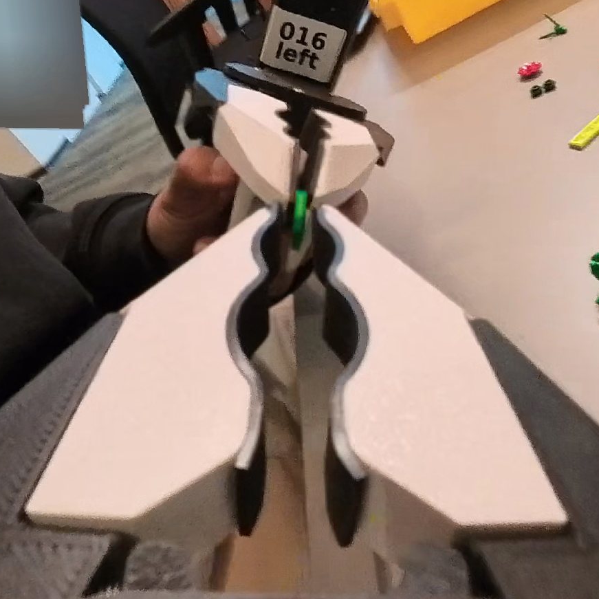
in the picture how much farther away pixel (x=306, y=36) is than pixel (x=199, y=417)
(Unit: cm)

19.2 cm

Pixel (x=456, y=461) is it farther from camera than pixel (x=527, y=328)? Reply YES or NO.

NO

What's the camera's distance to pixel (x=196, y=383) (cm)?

8.3 cm

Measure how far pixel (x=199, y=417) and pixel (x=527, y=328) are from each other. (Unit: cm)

19.0 cm

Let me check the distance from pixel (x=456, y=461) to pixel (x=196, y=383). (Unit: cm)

3.8 cm

